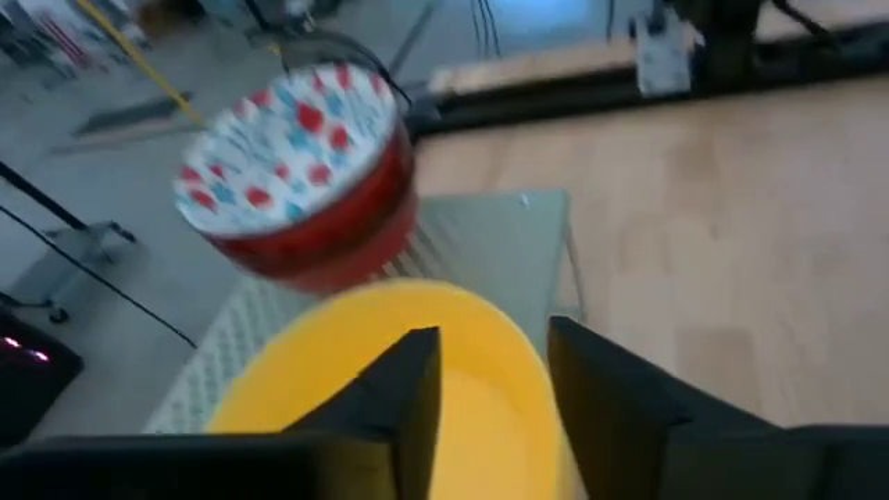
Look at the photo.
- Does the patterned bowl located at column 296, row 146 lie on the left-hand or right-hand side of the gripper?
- Should be left.
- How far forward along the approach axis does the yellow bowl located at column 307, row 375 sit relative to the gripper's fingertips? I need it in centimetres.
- 5.3 cm ahead.
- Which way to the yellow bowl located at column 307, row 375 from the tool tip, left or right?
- Left!
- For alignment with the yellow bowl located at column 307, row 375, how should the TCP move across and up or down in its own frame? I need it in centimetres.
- You'd move 6.5 cm left and 5.0 cm down.
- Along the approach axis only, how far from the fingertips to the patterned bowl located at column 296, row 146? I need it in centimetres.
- Approximately 17.4 cm.
